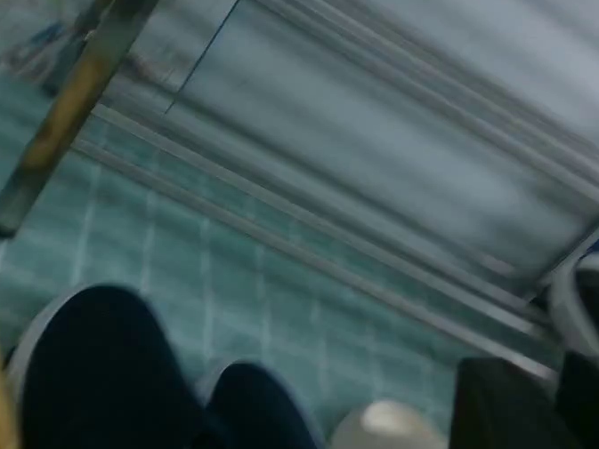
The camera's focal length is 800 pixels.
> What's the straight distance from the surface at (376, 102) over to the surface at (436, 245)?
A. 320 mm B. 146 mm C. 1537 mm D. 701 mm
B
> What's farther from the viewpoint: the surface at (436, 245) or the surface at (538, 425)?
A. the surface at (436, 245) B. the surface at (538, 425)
A
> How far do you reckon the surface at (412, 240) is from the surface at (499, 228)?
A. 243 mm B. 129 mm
B
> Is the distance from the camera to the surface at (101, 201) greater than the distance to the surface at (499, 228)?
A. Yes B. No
B
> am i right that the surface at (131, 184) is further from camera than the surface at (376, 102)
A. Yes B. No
B
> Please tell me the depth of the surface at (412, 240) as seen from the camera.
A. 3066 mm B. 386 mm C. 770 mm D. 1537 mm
C
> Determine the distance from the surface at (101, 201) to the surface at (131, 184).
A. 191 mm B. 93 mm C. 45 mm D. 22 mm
C
